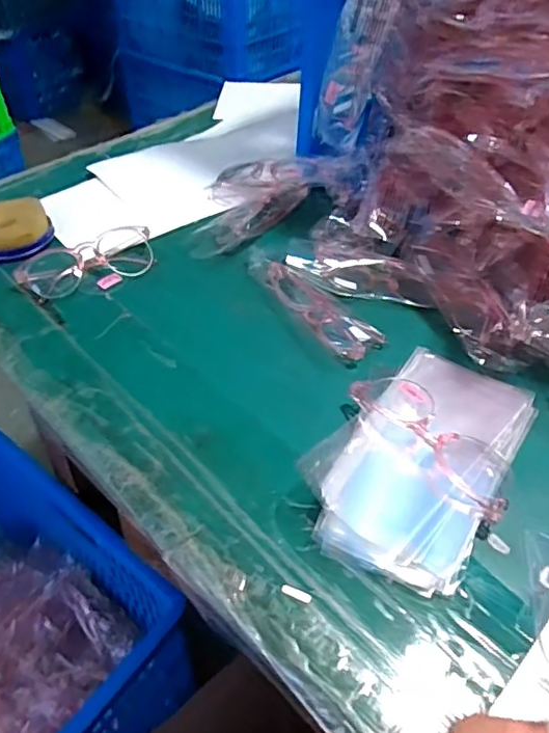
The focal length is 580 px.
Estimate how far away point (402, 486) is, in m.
0.36
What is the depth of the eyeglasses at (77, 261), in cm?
51.9
